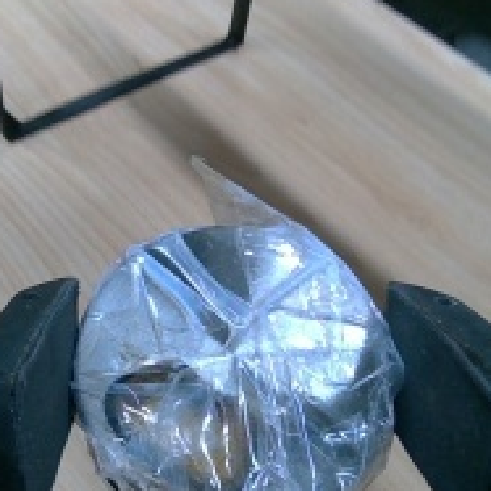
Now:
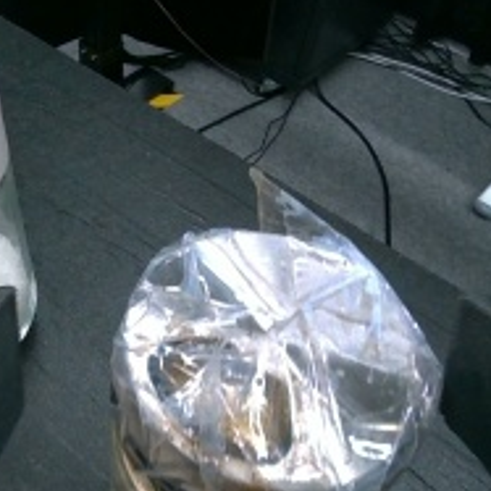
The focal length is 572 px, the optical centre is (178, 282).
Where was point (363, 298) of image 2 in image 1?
moved
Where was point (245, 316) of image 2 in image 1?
moved
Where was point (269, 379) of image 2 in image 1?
moved
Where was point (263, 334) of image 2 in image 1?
moved
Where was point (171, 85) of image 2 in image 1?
hidden
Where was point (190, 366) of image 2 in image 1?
moved
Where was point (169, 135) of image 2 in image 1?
out of view
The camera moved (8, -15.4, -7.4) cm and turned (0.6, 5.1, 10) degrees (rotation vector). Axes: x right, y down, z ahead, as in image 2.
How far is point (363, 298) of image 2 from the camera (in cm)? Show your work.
In image 1: it moved, so can't triangulate
Estimated depth ≈ 8.6 cm
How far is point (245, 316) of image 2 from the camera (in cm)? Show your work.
In image 1: it moved, so can't triangulate
Estimated depth ≈ 8.3 cm
